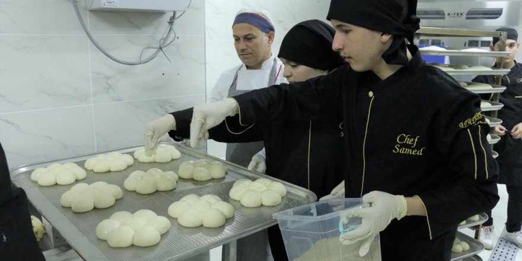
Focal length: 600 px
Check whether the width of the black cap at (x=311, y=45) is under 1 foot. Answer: yes
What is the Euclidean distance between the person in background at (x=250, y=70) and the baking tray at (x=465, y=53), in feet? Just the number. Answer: 3.3
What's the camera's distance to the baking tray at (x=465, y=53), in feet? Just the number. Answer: 9.0
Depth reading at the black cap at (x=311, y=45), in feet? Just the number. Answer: 7.3
